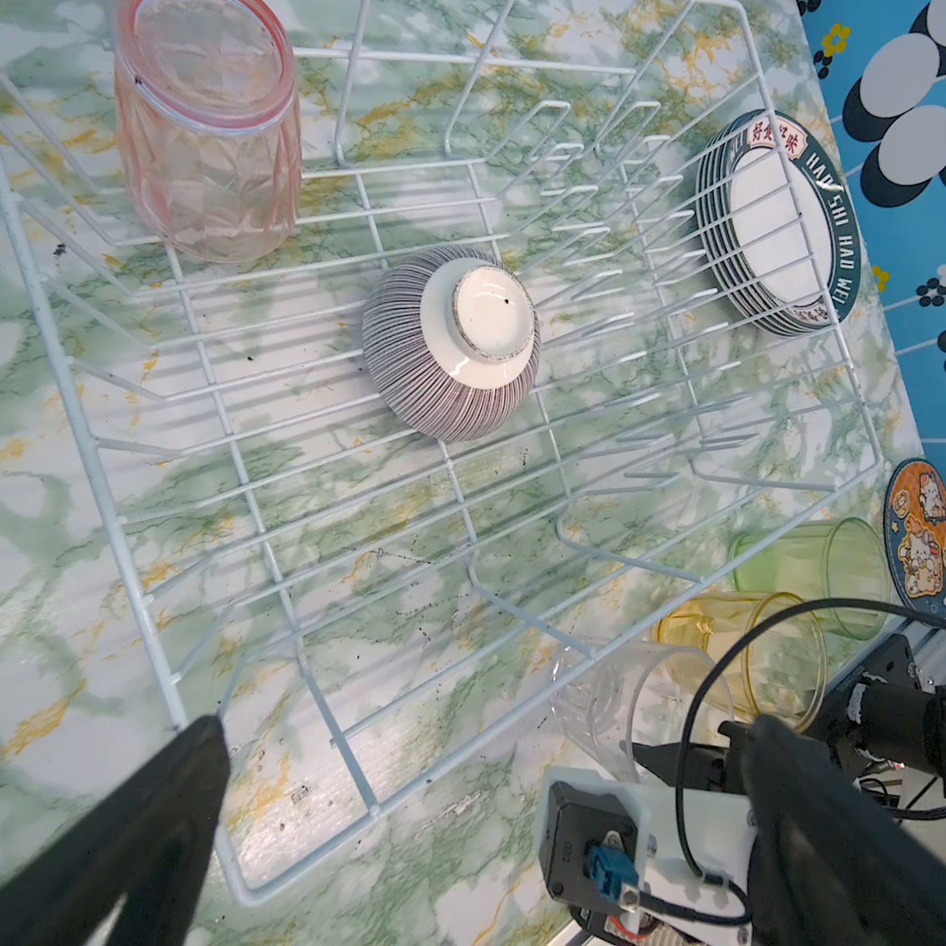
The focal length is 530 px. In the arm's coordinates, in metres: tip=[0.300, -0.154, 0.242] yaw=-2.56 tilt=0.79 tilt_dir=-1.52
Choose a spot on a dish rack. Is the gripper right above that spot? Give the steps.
Dish rack: at (363, 576)
Spot straight below the gripper: (286, 613)
Gap right in the image ~ 0.044 m
Gap up in the image ~ 0.018 m
Image right, in the arm's axes = (cos(yaw), sin(yaw)) = (cos(-2.56), sin(-2.56)) = (-0.836, -0.549)
Image up, in the arm's axes = (-sin(yaw), cos(yaw)) = (0.549, -0.836)
Move = gap right * image right + gap up * image up = 0.044 * (-0.836, -0.549) + 0.018 * (0.549, -0.836) = (-0.027, -0.039) m
New position = tip + move = (0.300, -0.154) + (-0.027, -0.039) = (0.273, -0.193) m
Length of the move = sqrt((-0.027)**2 + (-0.039)**2) = 0.047 m
Lined up (within 0.02 m)? 0.047 >= 0.02, so no
